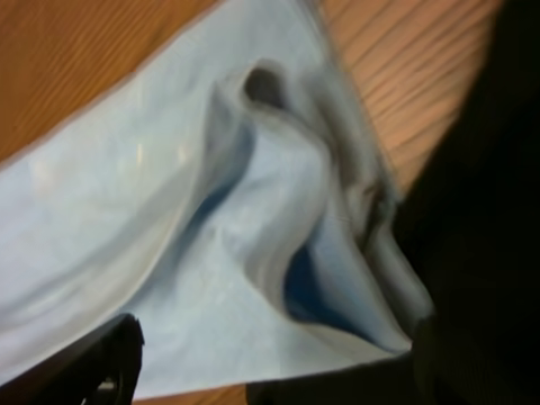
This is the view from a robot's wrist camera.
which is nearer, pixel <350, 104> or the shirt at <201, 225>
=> pixel <350, 104>
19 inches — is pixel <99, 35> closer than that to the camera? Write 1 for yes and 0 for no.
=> 1
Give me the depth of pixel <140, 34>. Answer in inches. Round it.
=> approximately 8 inches
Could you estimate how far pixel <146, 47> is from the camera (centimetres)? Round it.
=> approximately 21 centimetres
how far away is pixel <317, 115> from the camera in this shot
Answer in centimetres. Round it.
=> approximately 17 centimetres
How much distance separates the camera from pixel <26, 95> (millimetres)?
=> approximately 252 millimetres
